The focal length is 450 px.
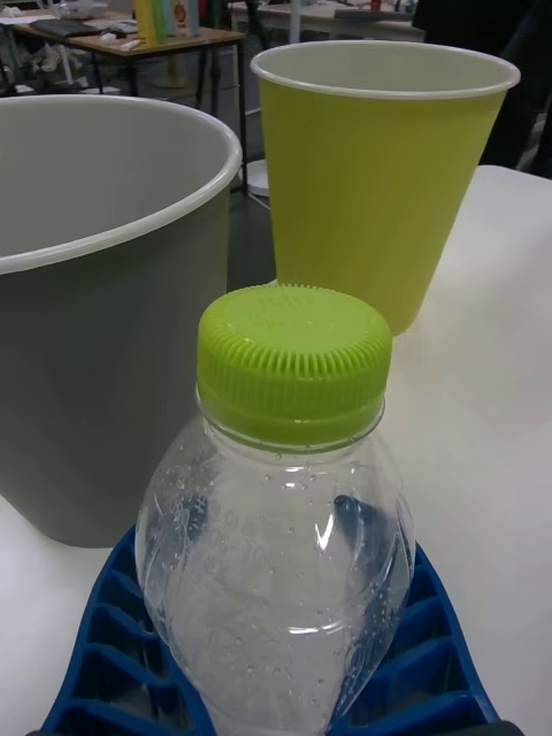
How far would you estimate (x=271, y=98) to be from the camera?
327 millimetres

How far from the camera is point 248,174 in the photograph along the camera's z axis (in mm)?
2514

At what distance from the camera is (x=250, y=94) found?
2.629m

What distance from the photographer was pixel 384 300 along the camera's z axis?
0.425 metres

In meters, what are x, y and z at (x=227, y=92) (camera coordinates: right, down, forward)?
(-0.281, -1.659, 2.676)

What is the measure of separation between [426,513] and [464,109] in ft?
0.916

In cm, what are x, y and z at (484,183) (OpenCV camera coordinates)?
(36.2, -32.2, 77.2)

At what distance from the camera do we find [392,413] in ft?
1.287

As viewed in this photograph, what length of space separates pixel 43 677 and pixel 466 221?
705 millimetres

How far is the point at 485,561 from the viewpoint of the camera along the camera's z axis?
0.299m

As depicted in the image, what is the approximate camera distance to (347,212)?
355 millimetres

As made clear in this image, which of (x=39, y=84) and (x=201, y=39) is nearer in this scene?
(x=201, y=39)

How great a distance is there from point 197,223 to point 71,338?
65 mm

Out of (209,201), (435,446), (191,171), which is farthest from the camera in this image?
(435,446)

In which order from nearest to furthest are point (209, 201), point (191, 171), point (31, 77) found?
point (209, 201)
point (191, 171)
point (31, 77)

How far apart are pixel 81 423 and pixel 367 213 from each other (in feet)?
0.867

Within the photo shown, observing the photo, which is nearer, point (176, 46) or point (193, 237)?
point (193, 237)

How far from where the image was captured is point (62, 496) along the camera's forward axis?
24.3cm

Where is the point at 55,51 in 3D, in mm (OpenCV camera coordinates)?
(-1757, -2569, 3599)

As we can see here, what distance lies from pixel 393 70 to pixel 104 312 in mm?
419

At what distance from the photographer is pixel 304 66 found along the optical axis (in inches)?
16.39

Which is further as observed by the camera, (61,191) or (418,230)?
(418,230)

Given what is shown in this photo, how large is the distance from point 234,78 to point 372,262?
280.2cm
